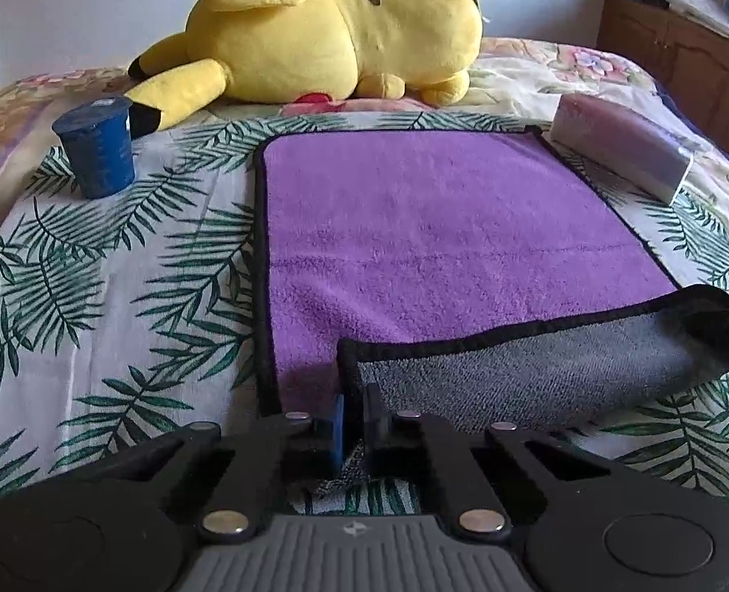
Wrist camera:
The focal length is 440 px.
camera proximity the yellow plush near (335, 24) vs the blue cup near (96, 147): the blue cup
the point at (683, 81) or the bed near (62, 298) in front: the bed near (62, 298)
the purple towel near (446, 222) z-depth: 28.3 cm
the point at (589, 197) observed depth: 33.3 cm
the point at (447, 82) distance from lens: 53.2 cm
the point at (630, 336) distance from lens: 20.8 cm
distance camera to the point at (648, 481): 6.3 cm
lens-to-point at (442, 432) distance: 9.4 cm
